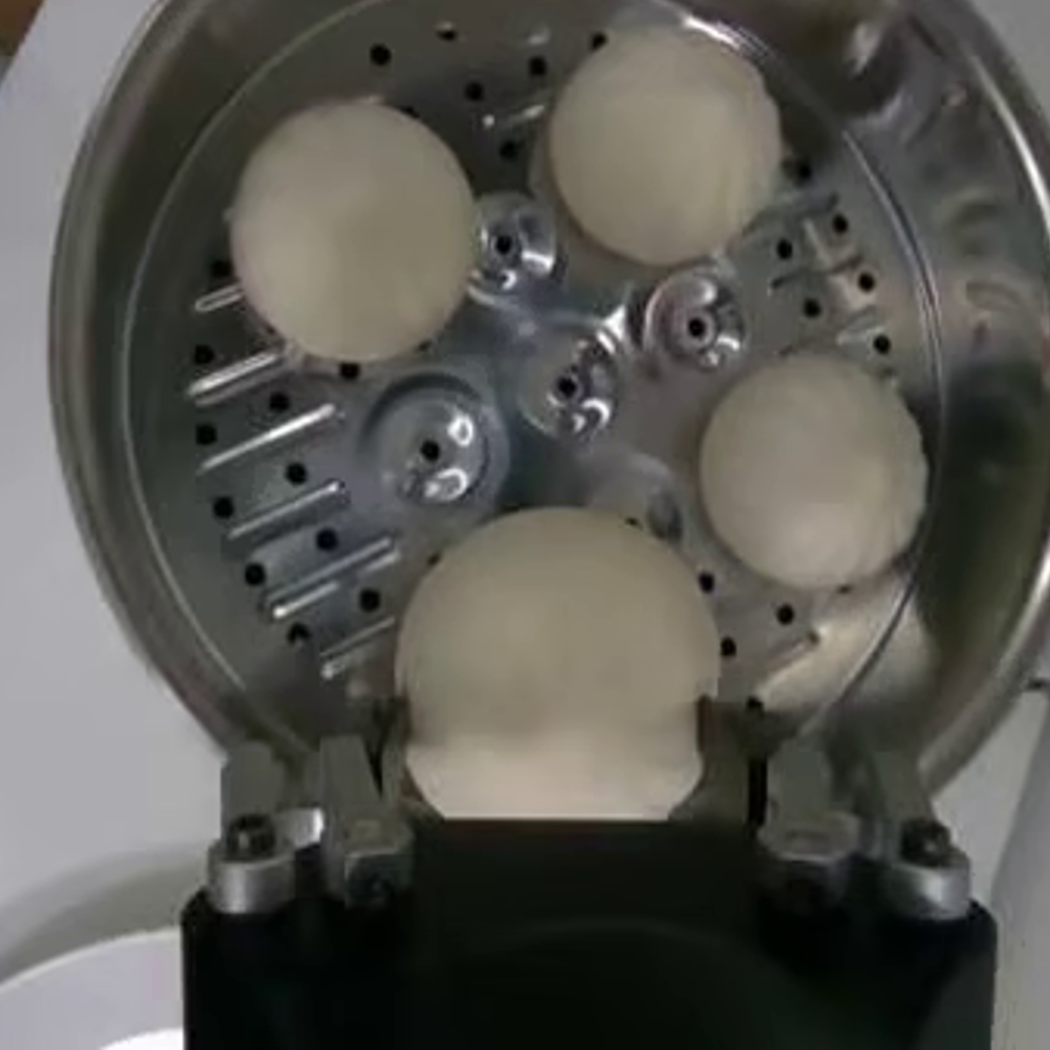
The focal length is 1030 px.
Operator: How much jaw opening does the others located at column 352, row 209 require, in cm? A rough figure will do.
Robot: 7
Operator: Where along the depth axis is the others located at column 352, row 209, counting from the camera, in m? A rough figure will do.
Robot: 0.29
